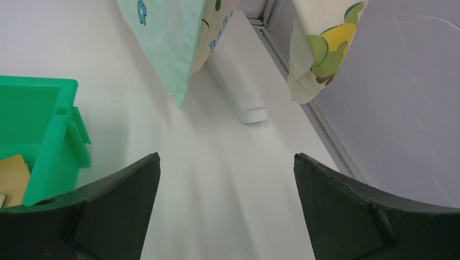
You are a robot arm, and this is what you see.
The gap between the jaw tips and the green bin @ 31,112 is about 17.0 centimetres.
